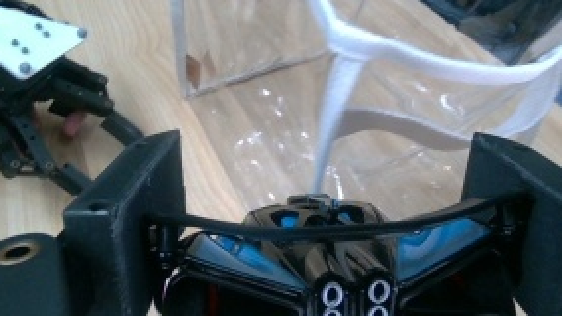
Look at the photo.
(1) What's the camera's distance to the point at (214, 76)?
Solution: Depth: 457 mm.
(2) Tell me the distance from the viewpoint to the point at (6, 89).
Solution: 303 mm, roughly.
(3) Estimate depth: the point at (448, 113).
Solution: 431 mm, roughly.
